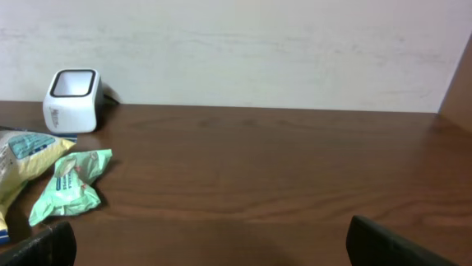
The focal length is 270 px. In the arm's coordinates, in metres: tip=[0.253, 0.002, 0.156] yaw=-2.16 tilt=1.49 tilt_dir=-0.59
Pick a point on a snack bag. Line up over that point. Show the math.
Snack bag: at (69, 198)
Going straight down, the gripper lands: below the picture
Error right in the picture ~ -0.155 m
Error up in the picture ~ 0.169 m
Picture right, in the arm's axes = (cos(yaw), sin(yaw)) = (cos(-2.16), sin(-2.16)) = (-0.556, -0.831)
Picture up, in the arm's axes = (-sin(yaw), cos(yaw)) = (0.831, -0.556)
Move = error right * picture right + error up * picture up = -0.155 * (-0.556, -0.831) + 0.169 * (0.831, -0.556) = (0.227, 0.035) m
Target = tip + move = (0.253, 0.002) + (0.227, 0.035) = (0.480, 0.037) m
Length of the move = sqrt(0.227**2 + 0.035**2) = 0.230 m
Lined up before the move (within 0.02 m)? 0.230 >= 0.02, so no
